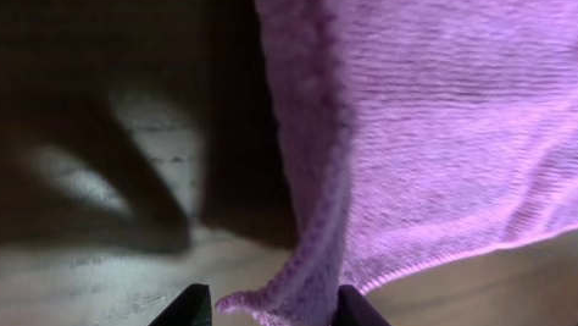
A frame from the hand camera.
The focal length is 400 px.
Work out how much the end effector should move sideways and vertically to point at the cloth seen at (461, 53). In centimeters, please. A rough figure will do.
Answer:
Right by 5 cm; up by 5 cm
How far should I advance the hand so its fingertips are level with the cloth seen at (461, 53)? In centimeters, please. A rough figure will do.
Answer:
3 cm
